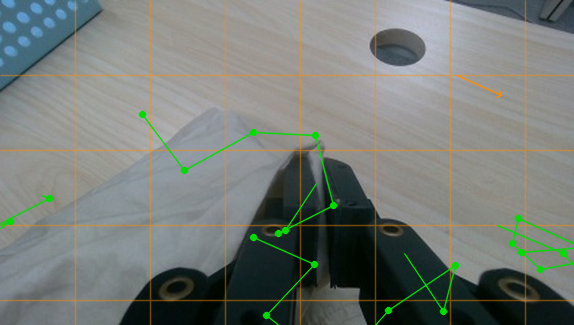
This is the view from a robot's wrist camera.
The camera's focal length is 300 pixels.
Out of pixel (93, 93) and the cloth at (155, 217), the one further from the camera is pixel (93, 93).
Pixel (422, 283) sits 0.05 metres from the camera.
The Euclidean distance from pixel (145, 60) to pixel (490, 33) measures 0.33 metres.
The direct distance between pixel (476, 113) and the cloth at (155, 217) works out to 0.25 metres.
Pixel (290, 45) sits 0.28 metres from the camera.
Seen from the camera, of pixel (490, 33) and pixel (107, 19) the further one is pixel (107, 19).
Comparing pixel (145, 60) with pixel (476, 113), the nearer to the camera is pixel (476, 113).
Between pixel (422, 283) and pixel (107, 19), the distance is 0.40 metres.
